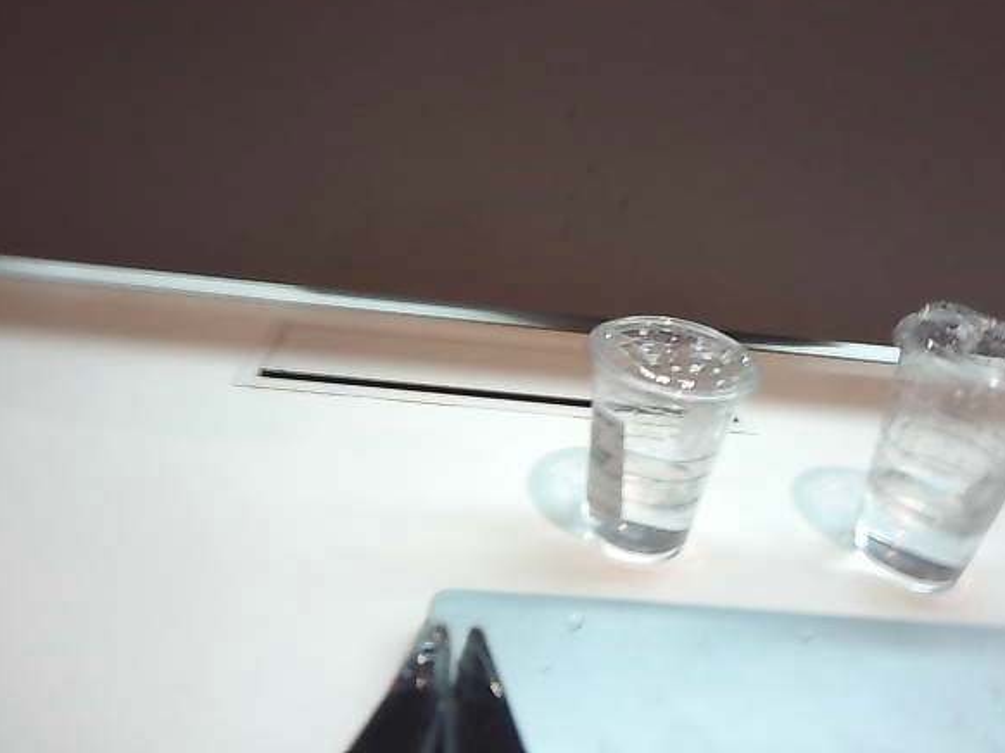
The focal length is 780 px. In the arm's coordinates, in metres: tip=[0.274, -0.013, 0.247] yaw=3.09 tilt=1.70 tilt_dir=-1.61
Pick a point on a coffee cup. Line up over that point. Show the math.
Coffee cup: at (665, 436)
Where the gripper would land: below the picture
Gap right in the picture: about 0.092 m
Gap up in the picture: about 0.295 m
Picture right, in the arm's axes = (cos(yaw), sin(yaw)) = (cos(3.09), sin(3.09)) = (-0.999, 0.052)
Picture up, in the arm's axes = (-sin(yaw), cos(yaw)) = (-0.052, -0.999)
Move = gap right * picture right + gap up * picture up = 0.092 * (-0.999, 0.052) + 0.295 * (-0.052, -0.999) = (-0.107, -0.290) m
Goal = tip + move = (0.274, -0.013) + (-0.107, -0.290) = (0.167, -0.303) m
Distance to move = sqrt((-0.107)^2 + (-0.290)^2) = 0.309 m
Lined up before the move (within 0.02 m)? 0.309 >= 0.02, so no
